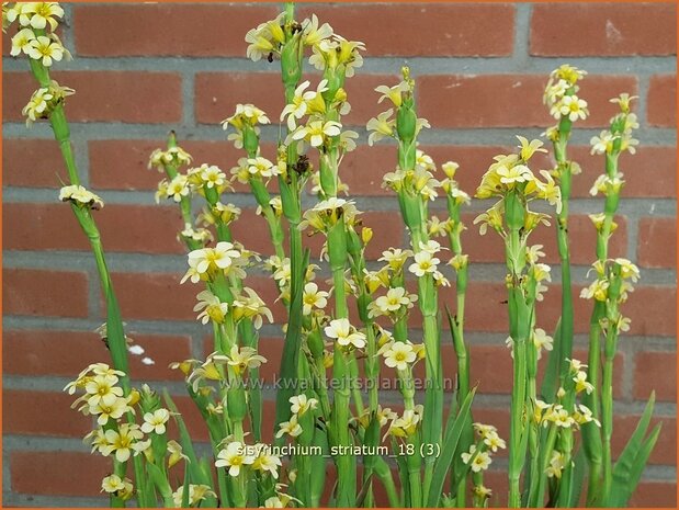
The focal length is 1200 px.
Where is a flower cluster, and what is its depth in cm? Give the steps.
Position in the image: (518, 187)
Edge pixels: (496, 230), (540, 142)
Apparent size = √((540 - 496)² + (230 - 142)²) = 98 px
Actual size ≈ 6.9 cm
Depth = focal length · actual size / apparent size = 1200 · 6.9 / 98 = 84.5 cm
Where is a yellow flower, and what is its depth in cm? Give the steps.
Position in the image: (240, 359)
Edge pixels: (212, 358), (266, 360)
Apparent size = √((266 - 212)² + (360 - 358)²) = 54 px
Actual size ≈ 3.8 cm
Depth = focal length · actual size / apparent size = 1200 · 3.8 / 54 = 84.4 cm
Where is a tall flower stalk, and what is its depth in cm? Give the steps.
Position in the image: (563, 177)
Edge pixels: (550, 397), (566, 65)
Apparent size = √((566 - 550)² + (397 - 65)²) = 332 px
Actual size ≈ 28.3 cm
Depth = focal length · actual size / apparent size = 1200 · 28.3 / 332 = 102.3 cm
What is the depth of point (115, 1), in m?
1.248
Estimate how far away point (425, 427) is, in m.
0.915
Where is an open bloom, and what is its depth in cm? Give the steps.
Position in the image: (213, 258)
Edge pixels: (189, 265), (238, 251)
Apparent size = √((238 - 189)² + (265 - 251)²) = 51 px
Actual size ≈ 3.5 cm
Depth = focal length · actual size / apparent size = 1200 · 3.5 / 51 = 82.4 cm
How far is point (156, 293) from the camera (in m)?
1.299
